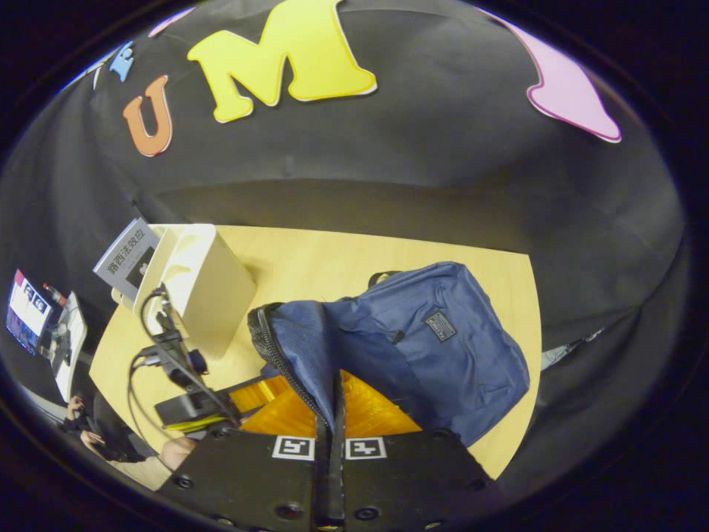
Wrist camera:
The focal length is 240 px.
Estimate the distance between the camera and the white bookshelf at pixel (x=203, y=284). -> Approx. 12.9 inches.
Depth reading at the wooden table at pixel (x=303, y=258)? -> Approx. 19.8 inches.
Where along the depth axis is the spot at pixel (x=168, y=125), counting from the camera? -> Approx. 13.8 inches.
Tell me the distance between the white bookshelf at pixel (x=203, y=284) and the spot at pixel (x=356, y=437). -> Approx. 14.0 inches.
How much distance lies between the schoolbag at pixel (x=421, y=347) and the wooden table at pixel (x=303, y=258), point to point? -> Approx. 12.7 inches.
